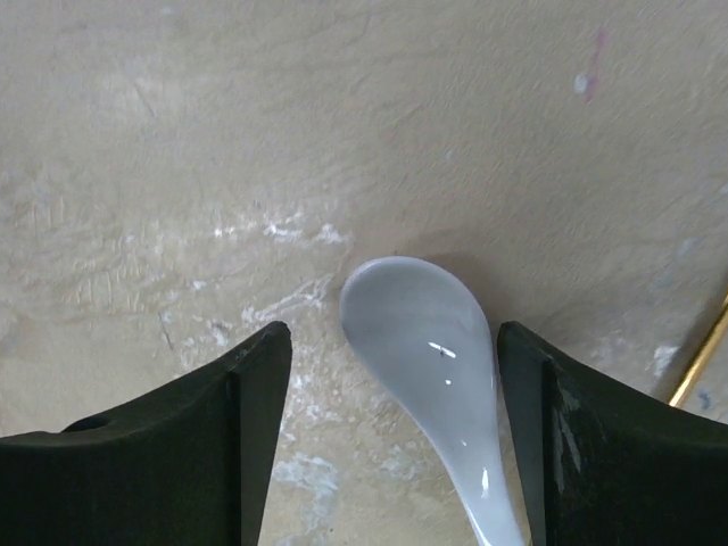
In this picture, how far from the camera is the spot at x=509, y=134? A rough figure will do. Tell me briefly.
The camera is 0.14 metres from the spot at x=509, y=134.
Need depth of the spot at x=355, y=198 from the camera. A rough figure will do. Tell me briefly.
That's 0.15 metres.
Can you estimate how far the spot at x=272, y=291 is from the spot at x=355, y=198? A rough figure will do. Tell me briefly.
approx 0.04 metres
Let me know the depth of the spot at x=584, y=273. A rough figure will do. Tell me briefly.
Close to 0.14 metres.
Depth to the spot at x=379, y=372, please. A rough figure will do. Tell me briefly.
Maybe 0.16 metres.
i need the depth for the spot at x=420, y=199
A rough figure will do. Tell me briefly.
Somewhere near 0.15 metres.
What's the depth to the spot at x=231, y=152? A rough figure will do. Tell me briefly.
Looks like 0.16 metres.
